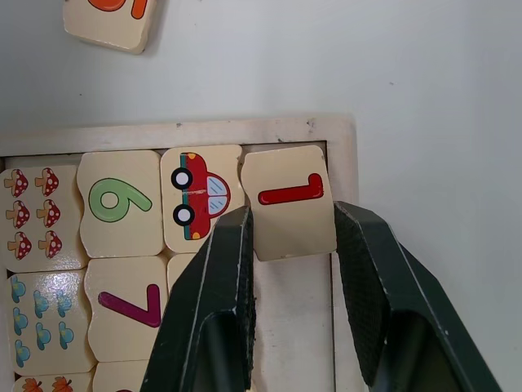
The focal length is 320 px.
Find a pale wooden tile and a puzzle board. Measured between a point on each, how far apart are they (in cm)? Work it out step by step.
Pale wooden tile: at (118, 181), depth ≈ 10.9 cm
Puzzle board: at (294, 309), depth ≈ 11.4 cm
Gap across the image ≈ 7.6 cm
Depth gap = 11.4 - 10.9 = 0.5 cm
Total distance = √(gap across the image² + depth gap²) = √(7.6² + 0.5²) = 7.6 cm
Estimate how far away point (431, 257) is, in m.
0.116
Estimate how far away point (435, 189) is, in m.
0.115
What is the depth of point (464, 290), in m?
0.117
